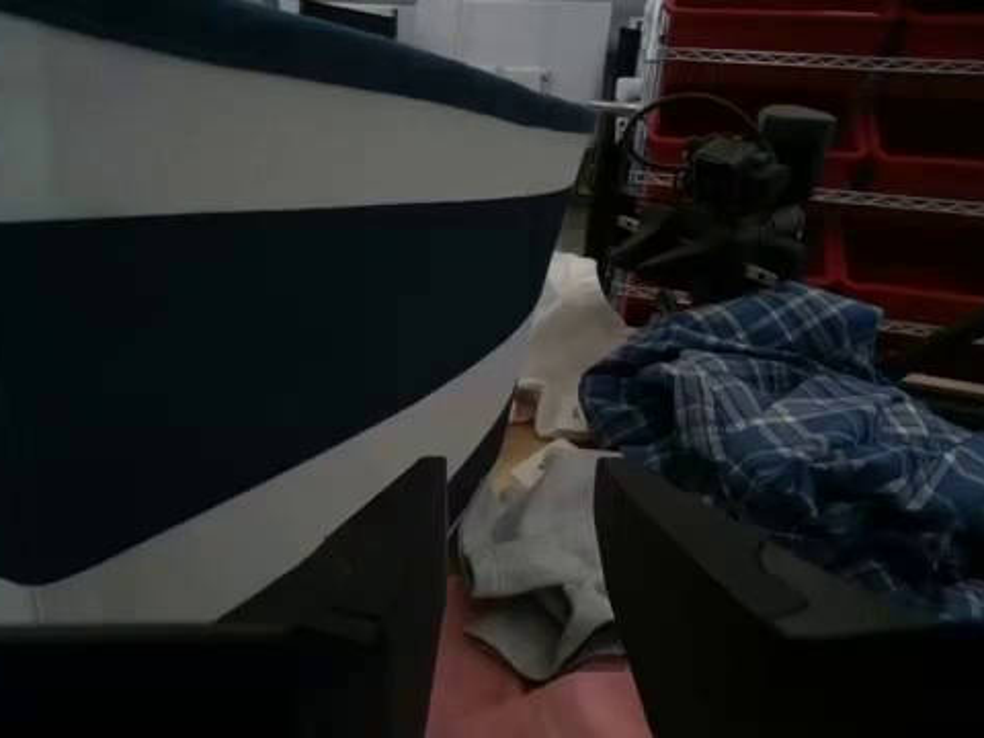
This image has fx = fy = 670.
In a vertically flipped version of this photo, is the cloth located at (962, 519) on the right or left? Format: JSON
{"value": "right"}
Would the navy white-striped bin located at (183, 214) have to move rightward in the picture to reach its centre? Format: JSON
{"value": "yes"}
